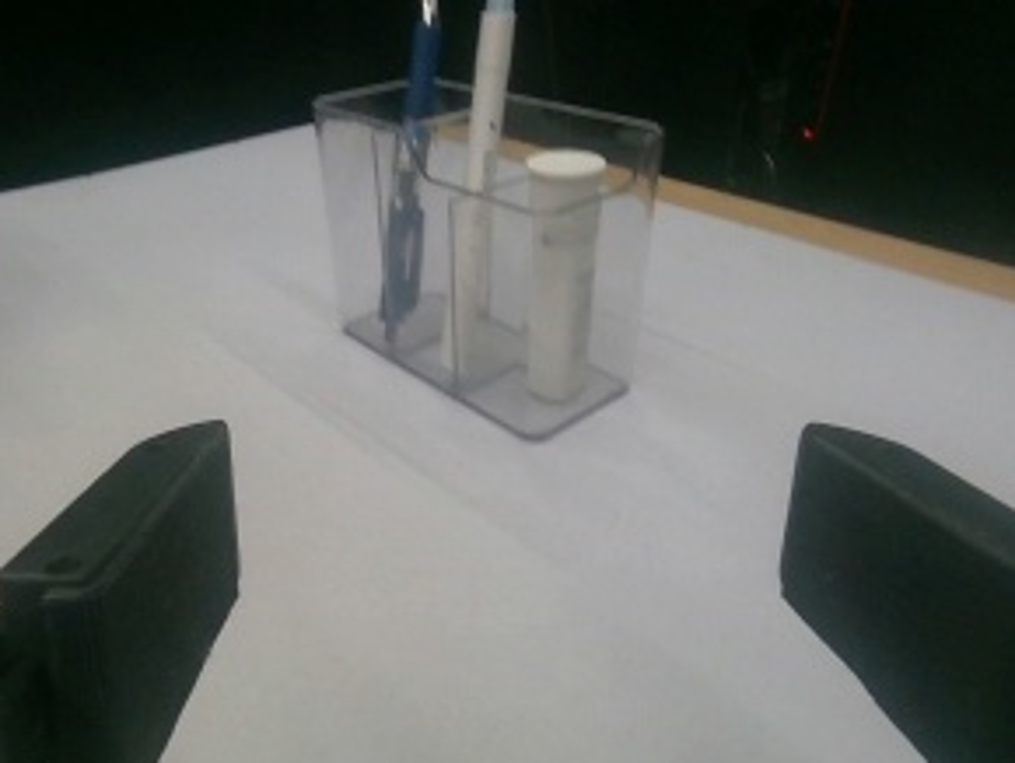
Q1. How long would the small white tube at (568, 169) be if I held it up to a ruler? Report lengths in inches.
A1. 3.4 inches

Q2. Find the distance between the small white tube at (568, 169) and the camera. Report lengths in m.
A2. 0.251 meters

